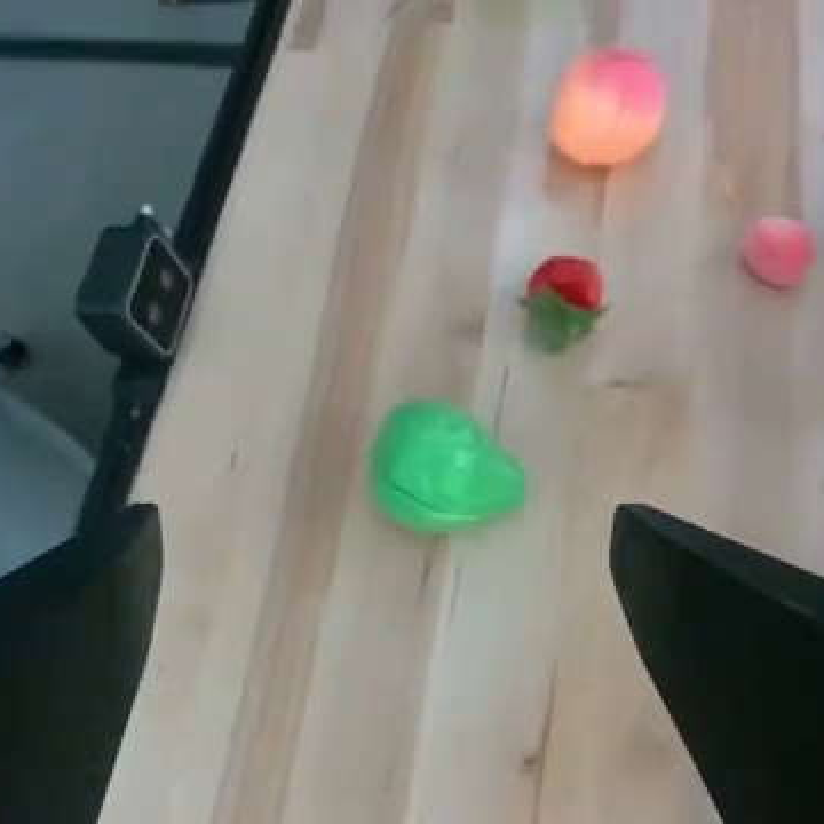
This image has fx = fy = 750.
How far is the toy strawberry displaced sideways from the gripper fingers? No need to be exact. Don't use digits.
right: eight centimetres
